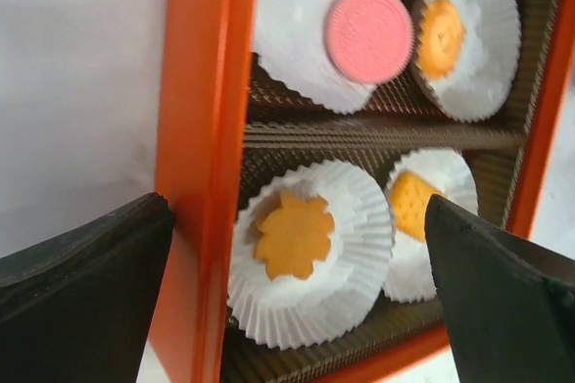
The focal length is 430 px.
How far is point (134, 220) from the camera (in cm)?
11.8
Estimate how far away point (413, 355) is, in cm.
20.7
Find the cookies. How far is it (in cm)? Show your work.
Position in the image: (293, 234)
Edge pixels: (293, 276), (295, 196)
Size in the image = √((295 - 293)² + (276 - 196)²) = 80 px
True size ≈ 3.5 cm
Distance = focal length × true size / size in the image = 430 × 3.5 / 80 = 18.8 cm
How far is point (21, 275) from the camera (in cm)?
7.7
